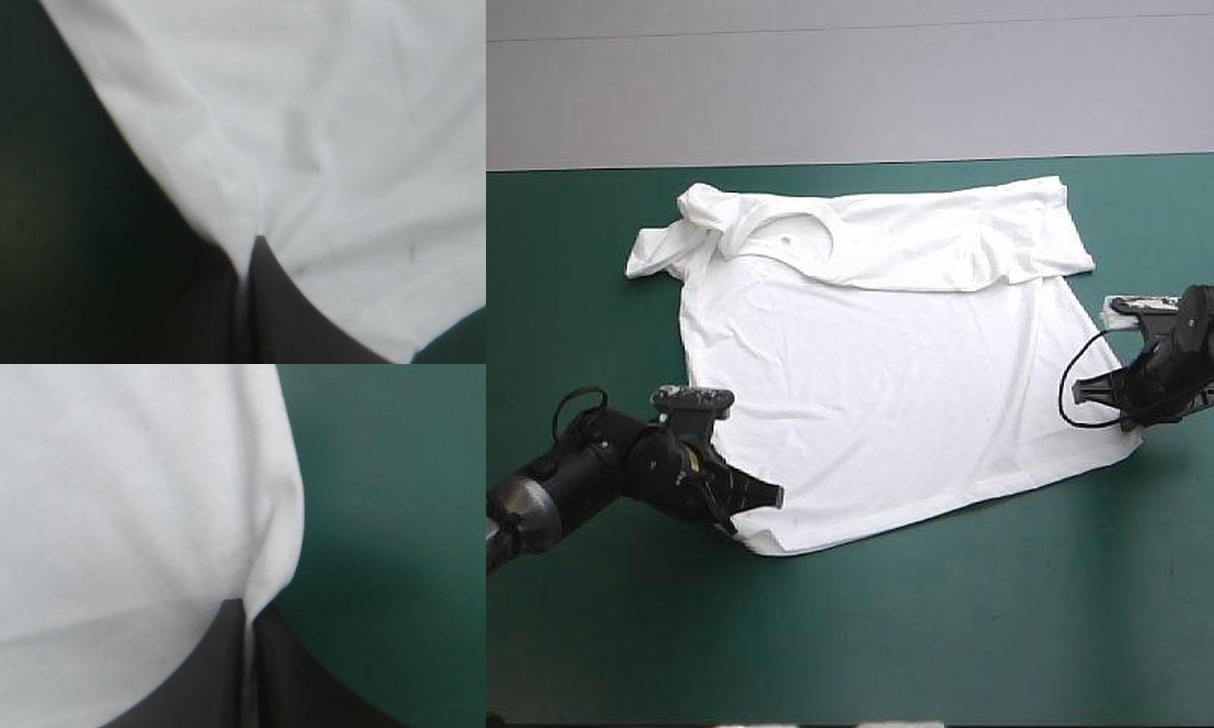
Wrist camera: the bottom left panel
How far is pixel (184, 599) from me, looking through this camera? (in centimeters) Leave out the unit.
12.7
Does pixel (416, 426) lie farther from the camera than pixel (403, 708)? Return a boolean.
false
I'm wondering how far the cloth near (136, 493) is from pixel (303, 459). (in centimeters) Leave out the unit.
5.5
